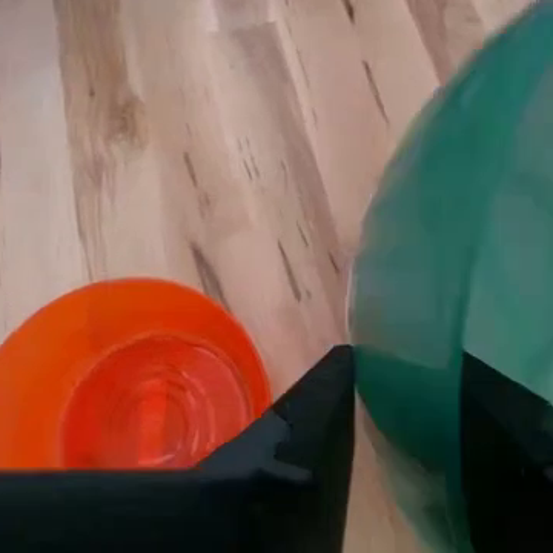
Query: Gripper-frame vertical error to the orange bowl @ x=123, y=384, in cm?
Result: down 7.2
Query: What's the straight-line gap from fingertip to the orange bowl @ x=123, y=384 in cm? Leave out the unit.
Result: 17.8
